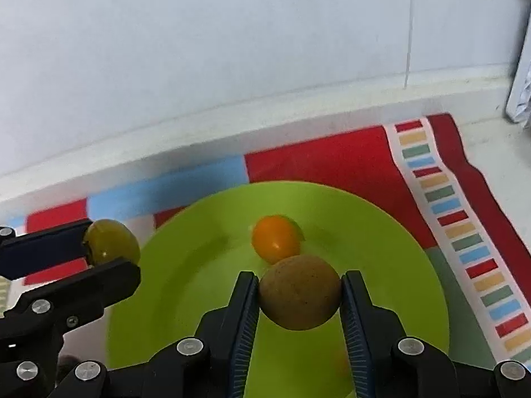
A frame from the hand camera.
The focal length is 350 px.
open gripper how much for the round brown fruit at pixel [301, 289] in cm? Just the number. Answer: 2.7
Which is at a greater distance from the camera, the orange fruit at pixel [273, 238] or the round brown fruit at pixel [301, 289]? Answer: orange fruit
